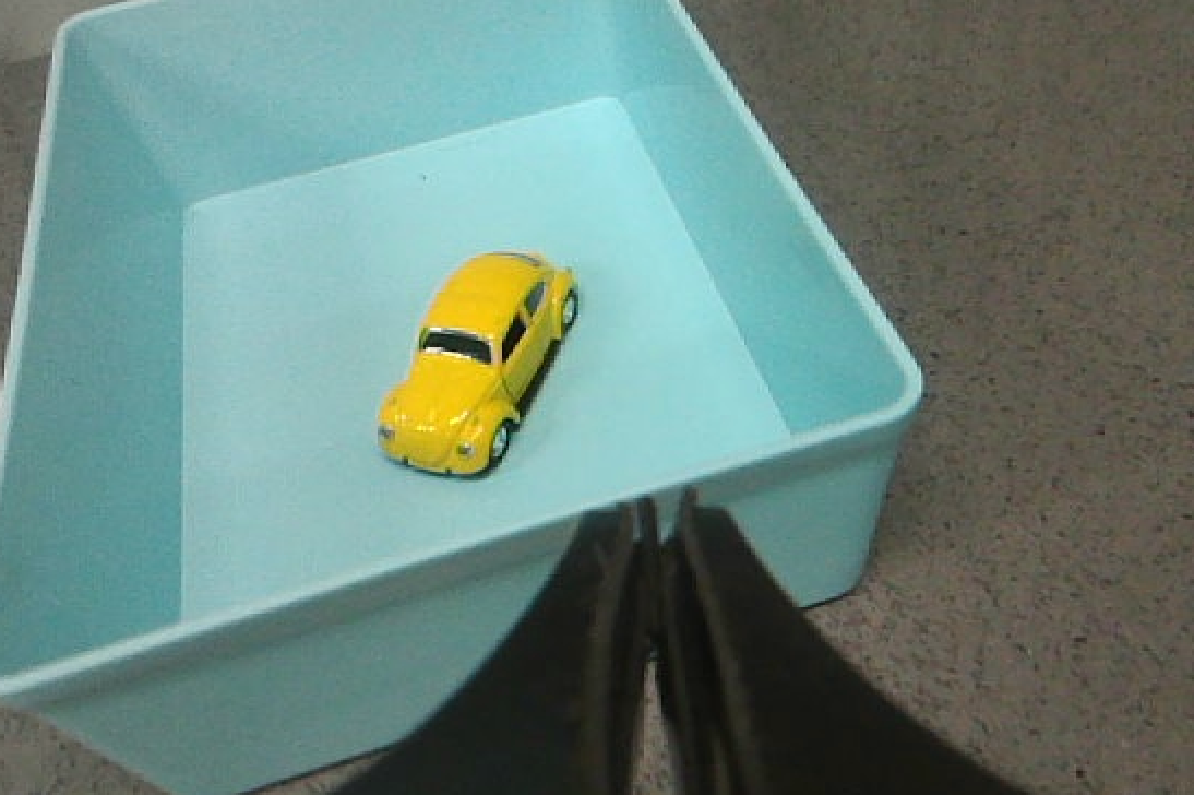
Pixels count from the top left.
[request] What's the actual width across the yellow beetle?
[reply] 0.044 m, roughly.
